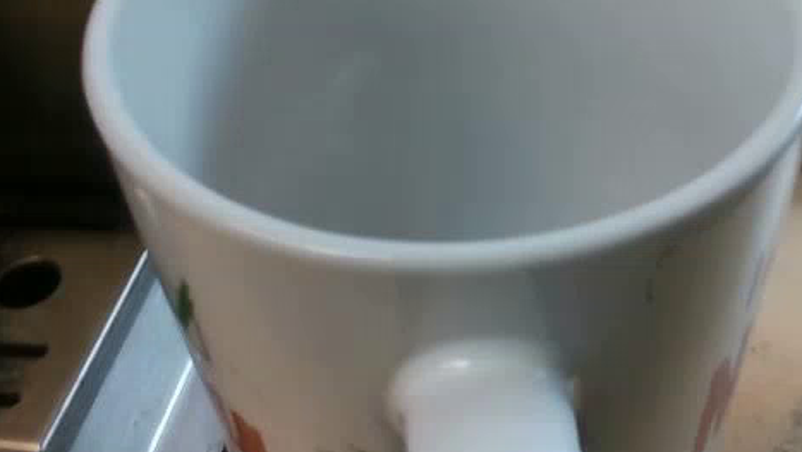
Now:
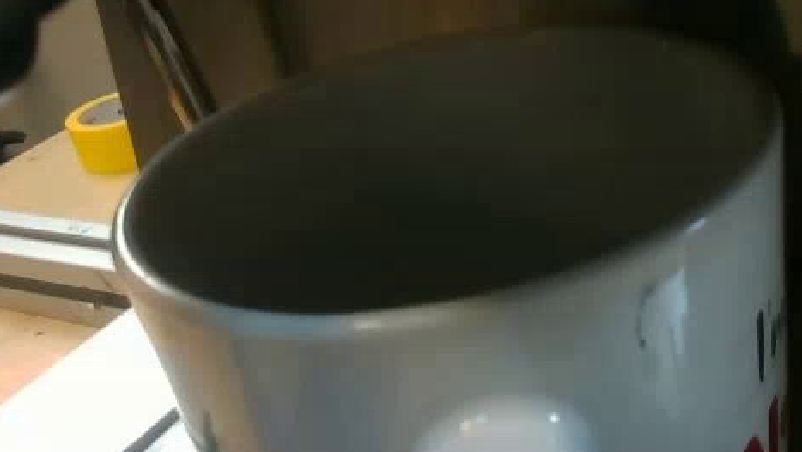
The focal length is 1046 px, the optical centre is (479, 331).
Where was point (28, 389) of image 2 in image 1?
out of view
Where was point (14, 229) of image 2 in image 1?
out of view
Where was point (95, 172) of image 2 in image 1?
out of view
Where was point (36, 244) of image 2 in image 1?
out of view
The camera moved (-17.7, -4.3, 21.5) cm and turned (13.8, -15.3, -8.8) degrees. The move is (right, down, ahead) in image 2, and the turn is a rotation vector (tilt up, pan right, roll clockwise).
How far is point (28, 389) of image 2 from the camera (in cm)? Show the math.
Same point in image 1: out of view, so can't triangulate
Estimated depth ≈ 29.6 cm
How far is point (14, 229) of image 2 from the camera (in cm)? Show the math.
Same point in image 1: out of view, so can't triangulate
Estimated depth ≈ 46.8 cm
